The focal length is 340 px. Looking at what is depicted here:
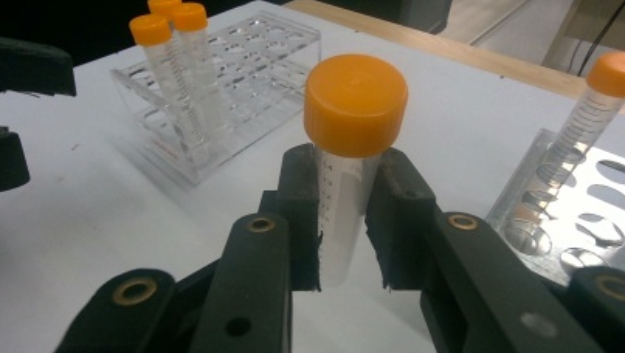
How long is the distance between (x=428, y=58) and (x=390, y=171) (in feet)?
1.23

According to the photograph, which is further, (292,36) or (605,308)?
(292,36)

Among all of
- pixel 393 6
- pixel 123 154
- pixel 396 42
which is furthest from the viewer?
pixel 393 6

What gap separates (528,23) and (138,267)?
2672 millimetres

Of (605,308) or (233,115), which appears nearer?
(605,308)

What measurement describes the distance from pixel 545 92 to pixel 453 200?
204 millimetres

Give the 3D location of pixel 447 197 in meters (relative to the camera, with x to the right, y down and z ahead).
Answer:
(0.103, 0.016, 0.256)

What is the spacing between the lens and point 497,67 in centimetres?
43.1

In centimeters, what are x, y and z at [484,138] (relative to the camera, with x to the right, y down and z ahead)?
(15.6, -3.5, 30.3)

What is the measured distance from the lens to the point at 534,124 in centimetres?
31.5

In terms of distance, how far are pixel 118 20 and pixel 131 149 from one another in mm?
545

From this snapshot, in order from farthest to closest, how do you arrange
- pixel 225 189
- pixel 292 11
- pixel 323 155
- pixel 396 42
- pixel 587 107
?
pixel 292 11, pixel 396 42, pixel 225 189, pixel 587 107, pixel 323 155

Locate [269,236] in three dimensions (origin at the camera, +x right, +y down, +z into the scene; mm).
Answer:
(-9, 12, 68)

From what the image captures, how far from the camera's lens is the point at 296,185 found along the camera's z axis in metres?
0.08

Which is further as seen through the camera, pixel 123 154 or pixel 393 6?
pixel 393 6

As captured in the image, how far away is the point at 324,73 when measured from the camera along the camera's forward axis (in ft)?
0.23

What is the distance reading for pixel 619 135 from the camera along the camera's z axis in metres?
0.30

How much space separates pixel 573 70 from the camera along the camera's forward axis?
1.28m

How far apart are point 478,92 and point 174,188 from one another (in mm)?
314

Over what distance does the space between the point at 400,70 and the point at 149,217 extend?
305mm

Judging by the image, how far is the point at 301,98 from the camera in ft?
1.14

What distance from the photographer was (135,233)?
23.9cm

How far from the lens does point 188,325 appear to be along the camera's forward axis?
0.06 m
